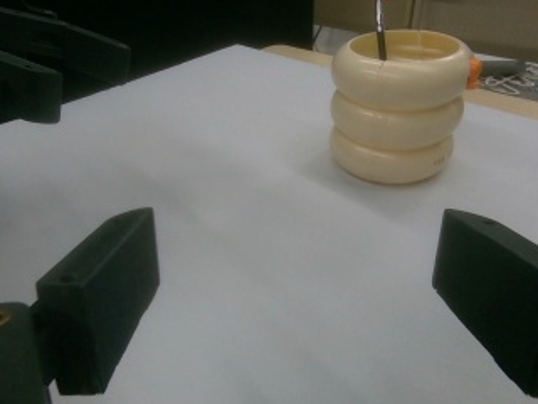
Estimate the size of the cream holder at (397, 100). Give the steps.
Actual span: about 12.8 cm
Opposite edges: (399, 183), (402, 31)
Apparent span = sqrt((402 - 399)^2 + (183 - 31)^2) = 152 px
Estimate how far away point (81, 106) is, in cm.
47.3
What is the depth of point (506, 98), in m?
0.45
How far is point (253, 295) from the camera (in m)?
0.23
